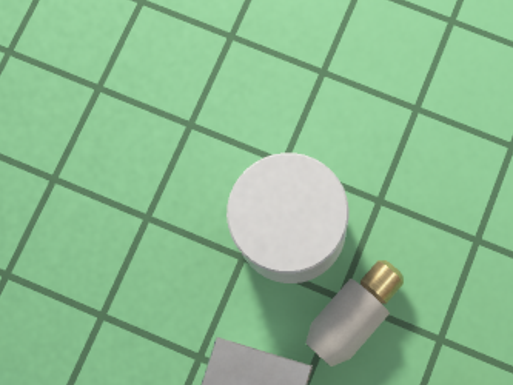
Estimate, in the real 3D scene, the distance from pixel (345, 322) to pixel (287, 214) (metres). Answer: 0.046
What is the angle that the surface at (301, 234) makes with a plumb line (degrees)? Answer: 90
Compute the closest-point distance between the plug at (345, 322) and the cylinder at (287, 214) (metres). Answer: 0.009
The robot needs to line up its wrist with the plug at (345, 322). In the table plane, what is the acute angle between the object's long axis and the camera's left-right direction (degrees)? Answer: 47
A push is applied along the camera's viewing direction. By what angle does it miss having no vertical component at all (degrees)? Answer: 78
